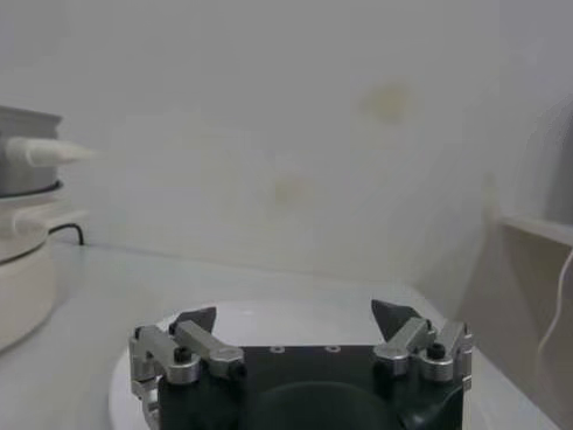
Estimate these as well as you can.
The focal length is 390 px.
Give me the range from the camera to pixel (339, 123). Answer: About 67.1 cm.
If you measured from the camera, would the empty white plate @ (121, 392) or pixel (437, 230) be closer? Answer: The empty white plate @ (121, 392).
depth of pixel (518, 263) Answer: About 72.3 cm.
